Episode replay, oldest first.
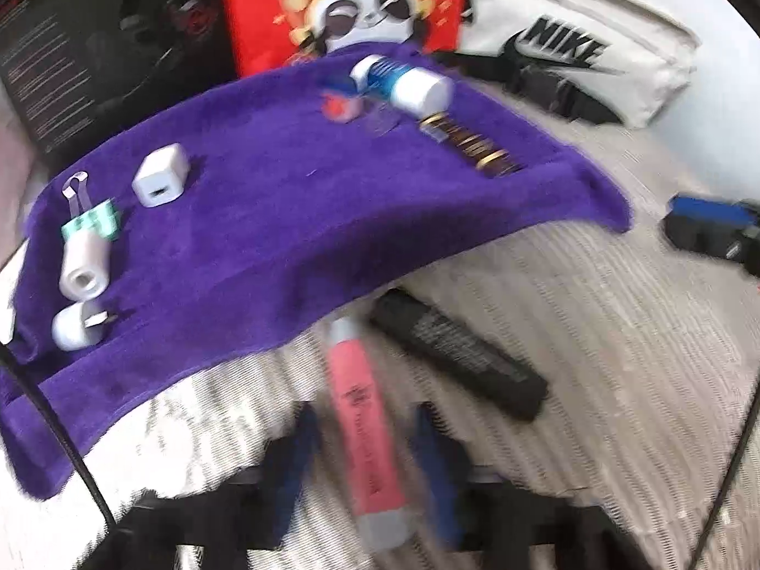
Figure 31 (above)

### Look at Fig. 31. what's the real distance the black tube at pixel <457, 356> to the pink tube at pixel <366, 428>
Best guess: 4.3 cm.

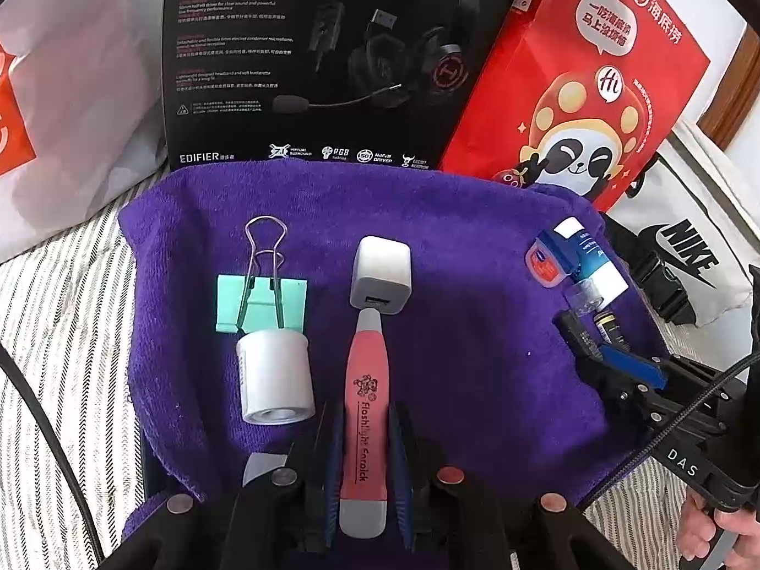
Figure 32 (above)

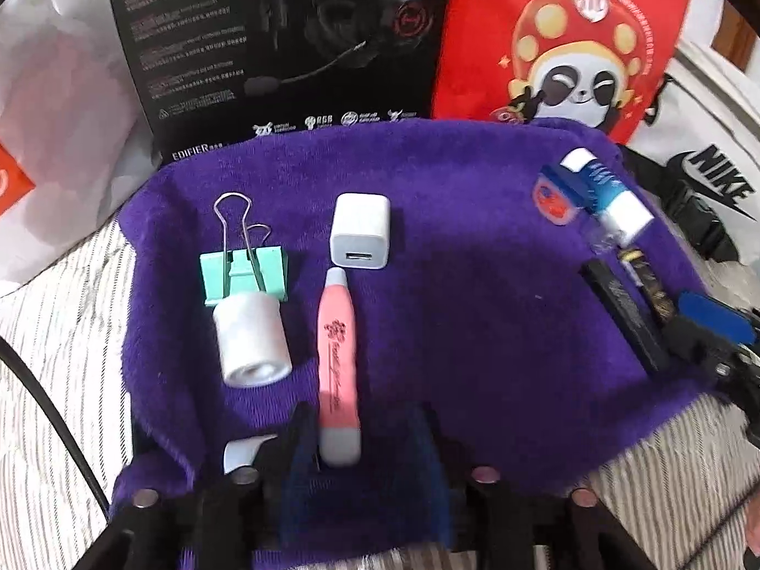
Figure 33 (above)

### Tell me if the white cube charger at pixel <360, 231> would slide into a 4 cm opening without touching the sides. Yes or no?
yes

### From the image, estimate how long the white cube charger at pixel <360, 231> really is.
3.7 cm.

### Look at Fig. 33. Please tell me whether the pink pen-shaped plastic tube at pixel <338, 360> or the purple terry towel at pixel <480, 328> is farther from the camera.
That would be the purple terry towel.

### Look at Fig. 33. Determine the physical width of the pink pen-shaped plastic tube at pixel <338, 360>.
1.5 cm wide.

